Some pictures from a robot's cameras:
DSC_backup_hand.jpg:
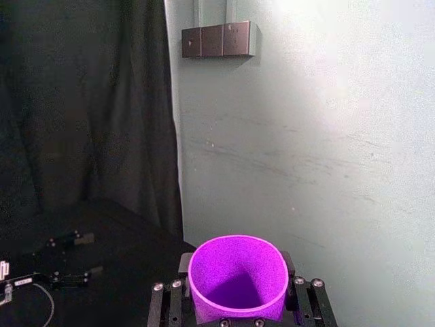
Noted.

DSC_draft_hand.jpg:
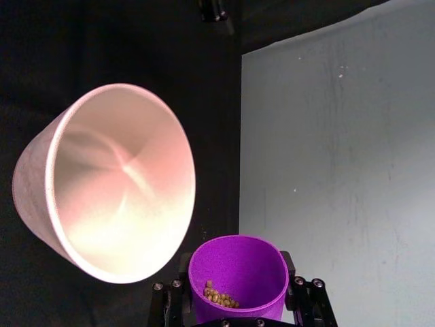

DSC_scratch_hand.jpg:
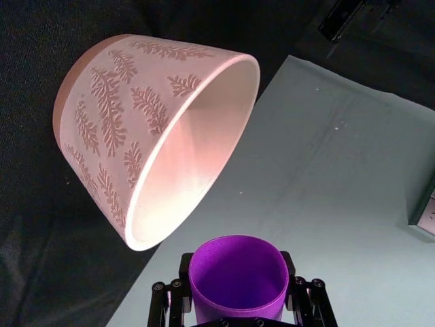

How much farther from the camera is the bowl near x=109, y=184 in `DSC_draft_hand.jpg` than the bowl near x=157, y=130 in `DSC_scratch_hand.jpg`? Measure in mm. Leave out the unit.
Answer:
140
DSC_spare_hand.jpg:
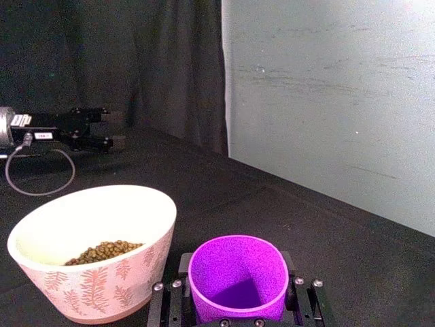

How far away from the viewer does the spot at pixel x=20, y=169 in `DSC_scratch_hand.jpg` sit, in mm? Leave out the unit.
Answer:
153
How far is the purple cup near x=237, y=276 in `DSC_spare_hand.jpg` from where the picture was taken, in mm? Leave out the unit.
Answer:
163
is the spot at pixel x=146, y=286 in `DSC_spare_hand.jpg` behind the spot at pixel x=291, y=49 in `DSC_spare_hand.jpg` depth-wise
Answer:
nope
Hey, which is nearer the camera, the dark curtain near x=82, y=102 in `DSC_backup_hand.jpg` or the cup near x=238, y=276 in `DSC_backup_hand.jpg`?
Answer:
cup
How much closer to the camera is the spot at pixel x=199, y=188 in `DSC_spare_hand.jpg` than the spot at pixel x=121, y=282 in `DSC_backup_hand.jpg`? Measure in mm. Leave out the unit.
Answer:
94
